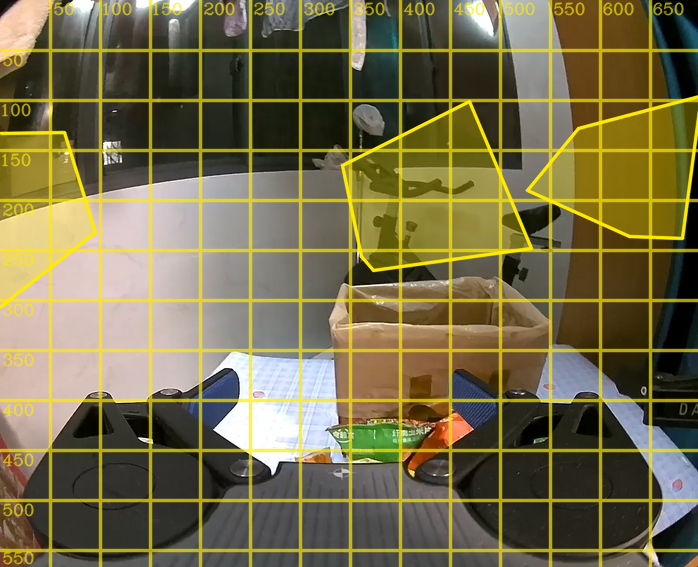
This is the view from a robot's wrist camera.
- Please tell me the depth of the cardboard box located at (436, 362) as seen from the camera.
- approx. 37.1 centimetres
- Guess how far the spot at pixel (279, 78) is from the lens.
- approx. 144.1 centimetres
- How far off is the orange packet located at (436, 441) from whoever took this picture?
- approx. 33.2 centimetres
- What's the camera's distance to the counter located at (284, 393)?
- approx. 65.8 centimetres
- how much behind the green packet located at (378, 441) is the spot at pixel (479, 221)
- approx. 105.1 centimetres
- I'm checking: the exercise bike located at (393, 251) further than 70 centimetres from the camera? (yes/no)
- yes
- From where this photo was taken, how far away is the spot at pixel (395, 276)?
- approx. 143.5 centimetres
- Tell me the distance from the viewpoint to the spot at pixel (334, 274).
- approx. 173.6 centimetres
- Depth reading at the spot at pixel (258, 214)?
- approx. 134.3 centimetres
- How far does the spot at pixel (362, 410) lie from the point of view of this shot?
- approx. 40.6 centimetres
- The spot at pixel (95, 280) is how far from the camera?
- approx. 85.8 centimetres
